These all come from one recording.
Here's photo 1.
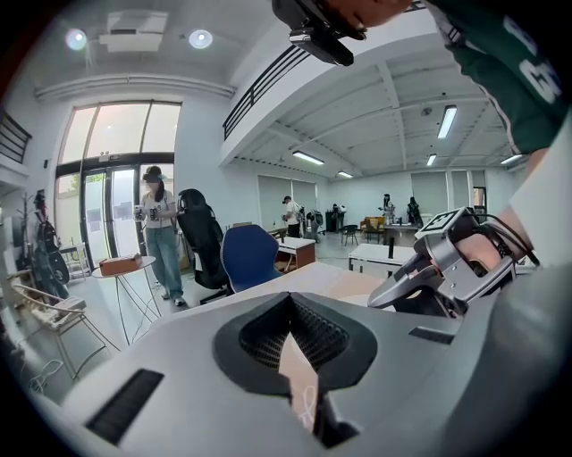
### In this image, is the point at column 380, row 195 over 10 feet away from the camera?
Yes.

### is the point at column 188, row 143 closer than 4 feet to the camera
No.

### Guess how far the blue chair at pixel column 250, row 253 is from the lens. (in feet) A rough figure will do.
~3 feet.

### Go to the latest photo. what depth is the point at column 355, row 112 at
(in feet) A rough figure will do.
~6 feet.

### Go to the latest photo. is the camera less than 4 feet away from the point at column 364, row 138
No.

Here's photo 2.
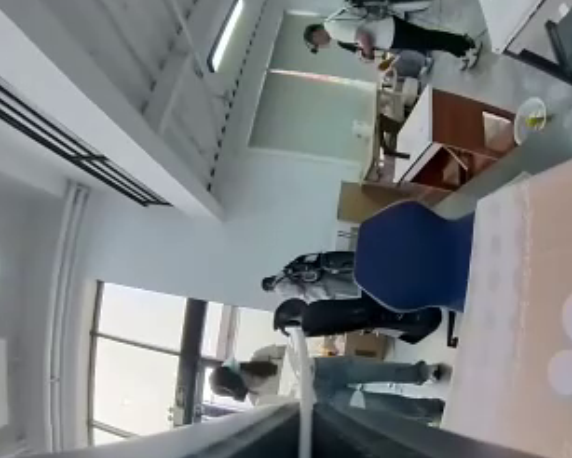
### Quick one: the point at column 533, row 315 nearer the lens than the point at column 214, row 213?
Yes.

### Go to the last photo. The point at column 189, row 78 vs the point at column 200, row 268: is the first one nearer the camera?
Yes.

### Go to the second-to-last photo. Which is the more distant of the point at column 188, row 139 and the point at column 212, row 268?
The point at column 188, row 139.

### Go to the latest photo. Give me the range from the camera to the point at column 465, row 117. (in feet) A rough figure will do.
~5 feet.

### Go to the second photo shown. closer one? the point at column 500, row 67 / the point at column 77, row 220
The point at column 500, row 67.

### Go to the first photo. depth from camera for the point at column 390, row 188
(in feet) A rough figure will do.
~14 feet.

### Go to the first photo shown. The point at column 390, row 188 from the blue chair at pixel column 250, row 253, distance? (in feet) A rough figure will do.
~18 feet.

